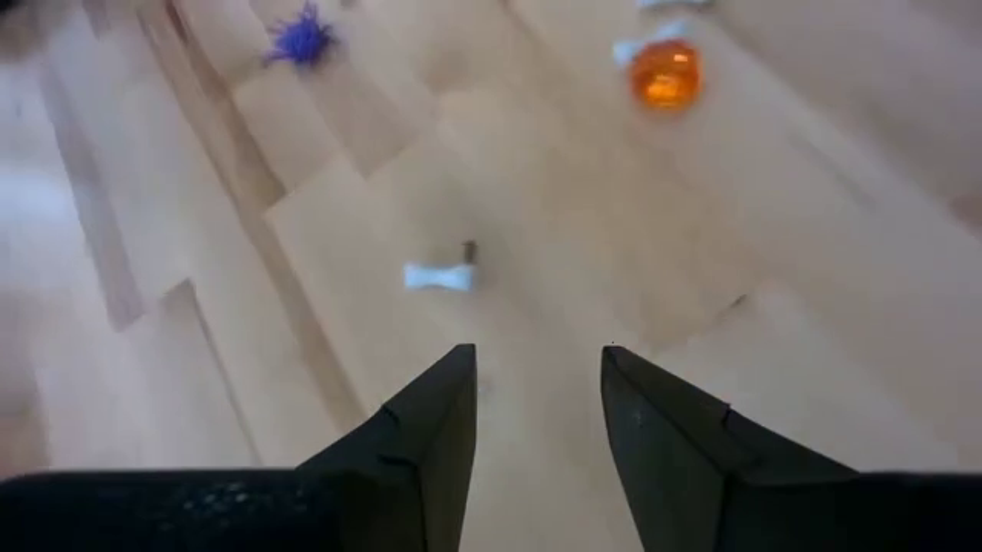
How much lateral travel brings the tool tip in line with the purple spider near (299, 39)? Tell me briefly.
Just about 10.1 cm left.
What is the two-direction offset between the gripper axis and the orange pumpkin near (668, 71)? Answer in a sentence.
Correction is 4.8 cm right and 6.5 cm up.
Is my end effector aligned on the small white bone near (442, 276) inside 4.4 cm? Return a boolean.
true
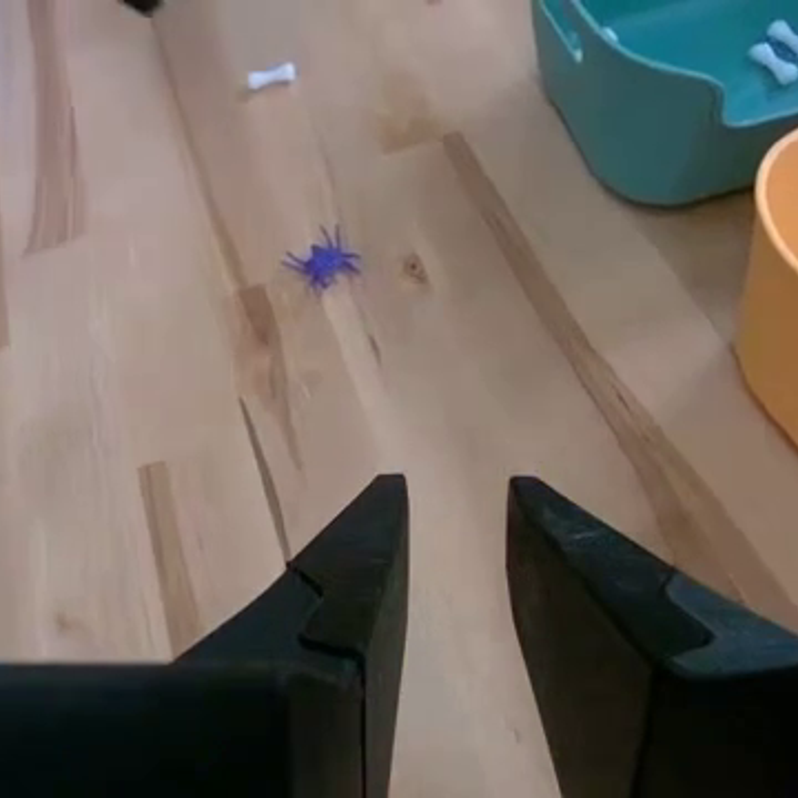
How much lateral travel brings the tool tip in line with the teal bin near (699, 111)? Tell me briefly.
Just about 8.7 cm right.
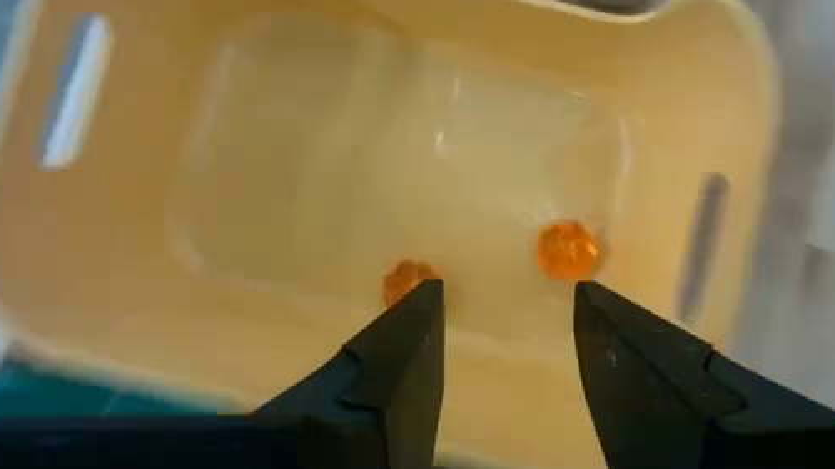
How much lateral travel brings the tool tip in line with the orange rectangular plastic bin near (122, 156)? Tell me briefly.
Just about 12.5 cm left.
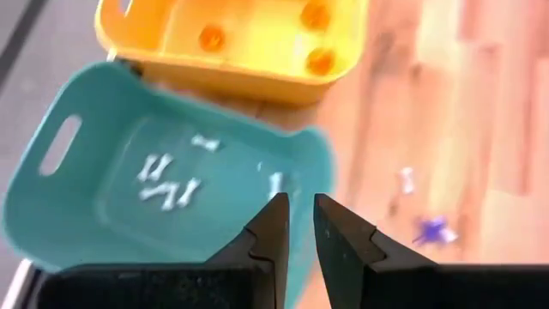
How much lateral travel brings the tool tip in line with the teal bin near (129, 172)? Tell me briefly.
Just about 14.9 cm left.
